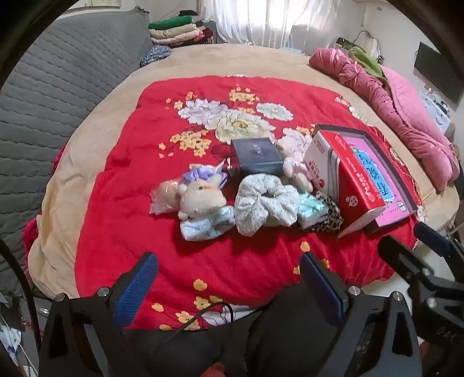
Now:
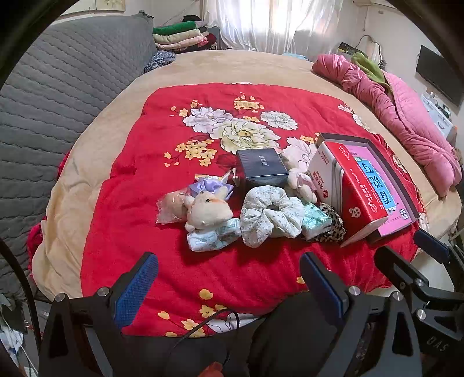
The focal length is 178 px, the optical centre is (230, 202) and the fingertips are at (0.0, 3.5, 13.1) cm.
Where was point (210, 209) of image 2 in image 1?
[204, 197]
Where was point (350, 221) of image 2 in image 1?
[347, 210]
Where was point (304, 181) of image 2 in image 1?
[299, 170]
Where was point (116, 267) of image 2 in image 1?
[109, 258]
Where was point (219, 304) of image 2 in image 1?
[214, 295]
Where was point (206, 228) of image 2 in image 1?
[200, 216]
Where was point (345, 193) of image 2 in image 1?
[342, 182]
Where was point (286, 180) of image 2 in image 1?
[281, 168]
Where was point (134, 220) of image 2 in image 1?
[128, 211]
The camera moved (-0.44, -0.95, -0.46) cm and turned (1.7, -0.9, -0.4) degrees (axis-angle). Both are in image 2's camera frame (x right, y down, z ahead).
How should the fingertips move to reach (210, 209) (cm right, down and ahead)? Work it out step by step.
Match in image 1: (204, 197)
Lens distortion: small
Without the rotation = (204, 197) rotated by (-1.7, 0.9, 0.4) degrees = (207, 202)
Shift in y = 202 - 209 = -7 px, too small to triangulate
Depth ~ 21.9 cm
Right of the camera = (x - centre x) * depth / focal length = (210 - 230) * 21.9 / 178 = -2.5 cm
Down from the camera = (y - centre y) * depth / focal length = (209 - 202) * 21.9 / 178 = 0.9 cm
From the fingertips = (right, down, depth) - fingertips = (-2.5, 0.9, 21.9) - (0.0, 3.5, 13.1) = (-2.5, -2.6, 8.8) cm
Between the fingers? no
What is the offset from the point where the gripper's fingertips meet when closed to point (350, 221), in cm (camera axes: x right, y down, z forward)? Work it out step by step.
Match in image 1: (347, 210)
Lens distortion: too large to triangulate
Depth ~ 23.6 cm
Right of the camera ~ 19.1 cm
Down from the camera ~ 3.0 cm
From the fingertips = (right, down, depth) - fingertips = (19.1, 3.0, 23.6) - (0.0, 3.5, 13.1) = (19.1, -0.5, 10.5) cm
Between the fingers? no
